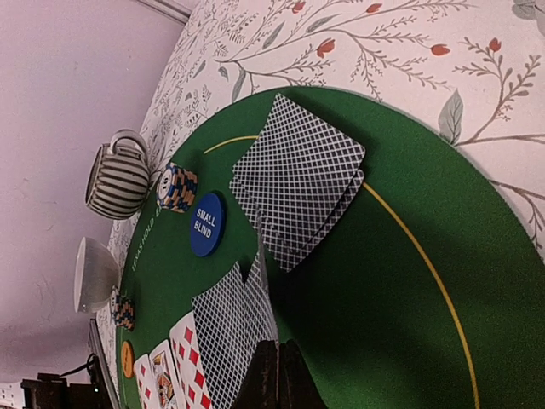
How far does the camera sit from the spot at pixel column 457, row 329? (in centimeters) About 8.0 cm from the camera.
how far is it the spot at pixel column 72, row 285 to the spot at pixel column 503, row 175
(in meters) I'd say 0.721 m.
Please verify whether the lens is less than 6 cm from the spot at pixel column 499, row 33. no
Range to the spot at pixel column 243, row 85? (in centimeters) The spot at pixel column 243, row 85 sits about 23.6 cm away.
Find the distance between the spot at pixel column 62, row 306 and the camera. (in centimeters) 51.7 cm or so.
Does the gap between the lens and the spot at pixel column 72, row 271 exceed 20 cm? yes
